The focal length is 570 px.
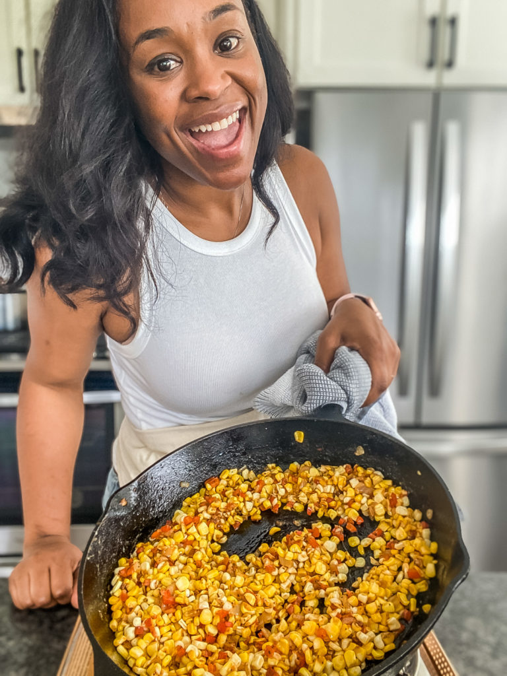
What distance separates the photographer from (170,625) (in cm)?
58

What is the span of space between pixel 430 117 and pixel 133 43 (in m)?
1.26

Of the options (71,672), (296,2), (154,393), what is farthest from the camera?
(296,2)

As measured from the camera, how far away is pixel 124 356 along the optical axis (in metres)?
0.85

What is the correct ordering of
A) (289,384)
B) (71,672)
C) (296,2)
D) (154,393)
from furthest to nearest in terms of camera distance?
1. (296,2)
2. (154,393)
3. (289,384)
4. (71,672)

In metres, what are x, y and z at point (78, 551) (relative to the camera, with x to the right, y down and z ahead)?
(-0.24, 0.29, 0.77)

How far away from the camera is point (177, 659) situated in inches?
21.9

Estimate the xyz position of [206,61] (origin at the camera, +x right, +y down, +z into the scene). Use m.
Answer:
(-0.05, -0.31, 0.64)

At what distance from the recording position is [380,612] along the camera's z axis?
1.88 ft

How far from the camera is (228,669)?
0.53m

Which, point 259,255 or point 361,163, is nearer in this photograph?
point 259,255

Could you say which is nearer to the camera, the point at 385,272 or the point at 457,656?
the point at 457,656

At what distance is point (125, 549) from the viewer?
66 cm

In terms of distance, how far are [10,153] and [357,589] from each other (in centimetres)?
156

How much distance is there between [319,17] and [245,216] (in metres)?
1.08

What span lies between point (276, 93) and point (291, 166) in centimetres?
11

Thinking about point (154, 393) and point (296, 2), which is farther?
point (296, 2)

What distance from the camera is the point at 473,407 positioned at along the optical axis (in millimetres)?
1883

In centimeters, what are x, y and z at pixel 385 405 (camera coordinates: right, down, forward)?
(20, 10, 88)

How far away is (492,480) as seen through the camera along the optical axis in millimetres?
1927

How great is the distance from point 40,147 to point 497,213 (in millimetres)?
1443

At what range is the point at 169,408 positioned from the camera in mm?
899

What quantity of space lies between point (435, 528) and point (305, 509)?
0.17 metres
